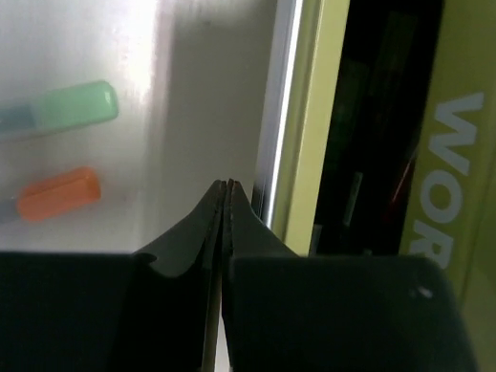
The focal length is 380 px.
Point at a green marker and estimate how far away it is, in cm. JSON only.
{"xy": [84, 104], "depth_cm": 21.5}
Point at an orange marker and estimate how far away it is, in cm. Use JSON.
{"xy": [56, 195], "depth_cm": 22.0}
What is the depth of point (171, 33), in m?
0.238
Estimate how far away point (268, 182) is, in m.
0.118
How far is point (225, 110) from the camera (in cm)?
26.0
